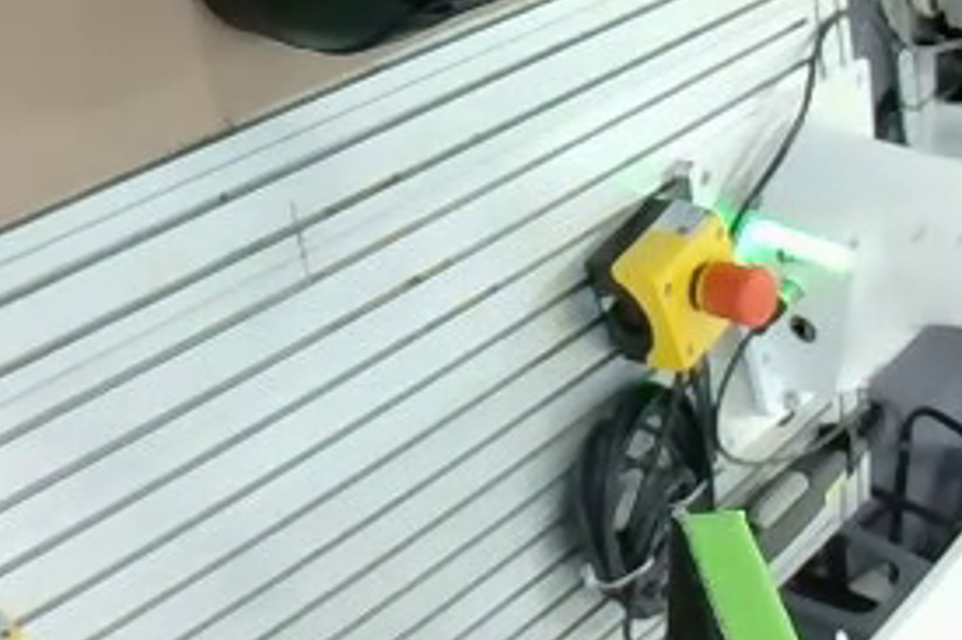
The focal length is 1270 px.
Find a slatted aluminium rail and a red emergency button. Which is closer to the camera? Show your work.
Slatted aluminium rail: pixel (243, 410), depth ≈ 63.3 cm
Red emergency button: pixel (739, 295), depth ≈ 71.7 cm
Compare the depths: 63.3 < 71.7
Closer to the camera: slatted aluminium rail
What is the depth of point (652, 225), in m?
0.783
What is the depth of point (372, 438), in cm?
69.3
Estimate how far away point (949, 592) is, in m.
1.035
